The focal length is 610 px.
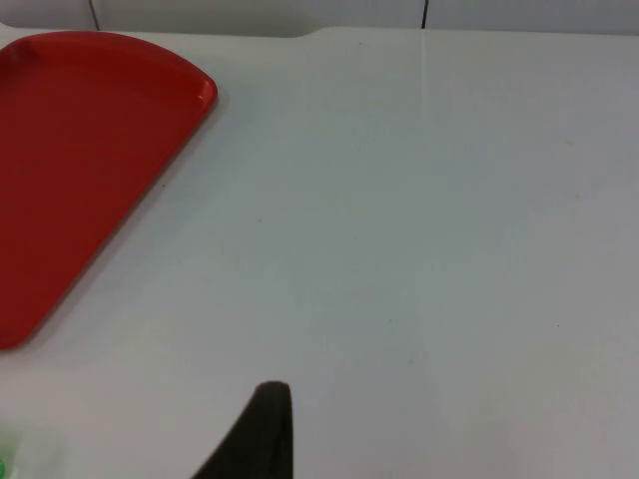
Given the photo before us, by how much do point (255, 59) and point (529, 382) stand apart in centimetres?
45.7

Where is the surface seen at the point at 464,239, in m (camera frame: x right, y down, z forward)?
(0.122, -0.014, 0.509)

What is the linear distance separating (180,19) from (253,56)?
123 mm

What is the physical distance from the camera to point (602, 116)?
61.4 centimetres

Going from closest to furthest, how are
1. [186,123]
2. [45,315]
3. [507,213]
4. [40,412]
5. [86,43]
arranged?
1. [40,412]
2. [45,315]
3. [507,213]
4. [186,123]
5. [86,43]

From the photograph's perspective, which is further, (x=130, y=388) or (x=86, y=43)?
(x=86, y=43)

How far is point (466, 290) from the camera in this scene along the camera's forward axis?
18.70 inches

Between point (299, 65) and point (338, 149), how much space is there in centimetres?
14.6

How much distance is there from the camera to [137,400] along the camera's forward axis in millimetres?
418

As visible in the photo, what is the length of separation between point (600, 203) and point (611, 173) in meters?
0.043

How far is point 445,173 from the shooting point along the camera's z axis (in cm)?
56.2

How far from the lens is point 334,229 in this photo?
1.699 ft

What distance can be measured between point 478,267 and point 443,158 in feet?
0.438

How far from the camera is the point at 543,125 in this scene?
1.984 ft

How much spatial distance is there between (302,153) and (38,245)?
24.5cm

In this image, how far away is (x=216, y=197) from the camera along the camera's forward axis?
21.42 inches

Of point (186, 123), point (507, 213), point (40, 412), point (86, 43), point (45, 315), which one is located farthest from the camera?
point (86, 43)

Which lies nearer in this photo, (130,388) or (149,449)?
(149,449)

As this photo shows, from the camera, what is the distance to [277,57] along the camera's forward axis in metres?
0.684

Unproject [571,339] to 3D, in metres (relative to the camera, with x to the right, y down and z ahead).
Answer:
(0.184, 0.060, 0.447)

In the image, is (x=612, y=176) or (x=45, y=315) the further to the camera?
(x=612, y=176)

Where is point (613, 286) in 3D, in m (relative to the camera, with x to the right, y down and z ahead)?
(0.229, 0.023, 0.477)

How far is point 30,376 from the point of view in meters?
0.431
